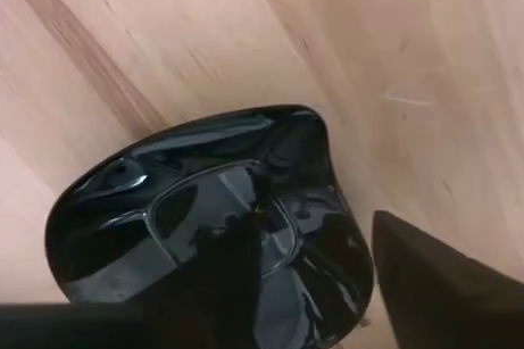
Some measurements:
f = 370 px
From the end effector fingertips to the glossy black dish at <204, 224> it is 4 cm.
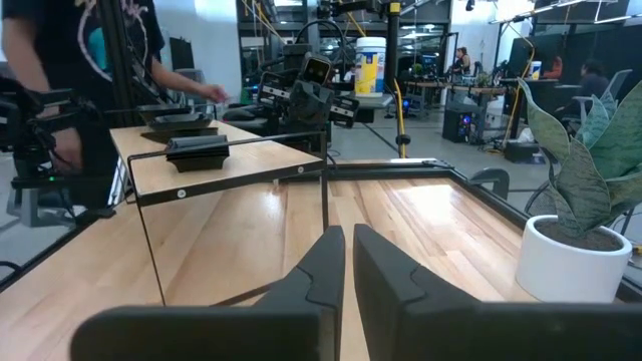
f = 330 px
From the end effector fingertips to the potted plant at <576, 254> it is 34 cm.
